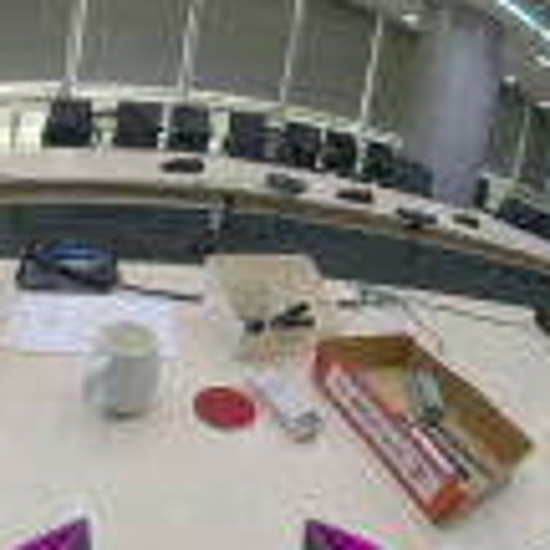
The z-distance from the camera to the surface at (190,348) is 72.2 cm.
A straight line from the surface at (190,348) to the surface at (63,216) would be 165.6 cm long.
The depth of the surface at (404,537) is 45.2 cm.
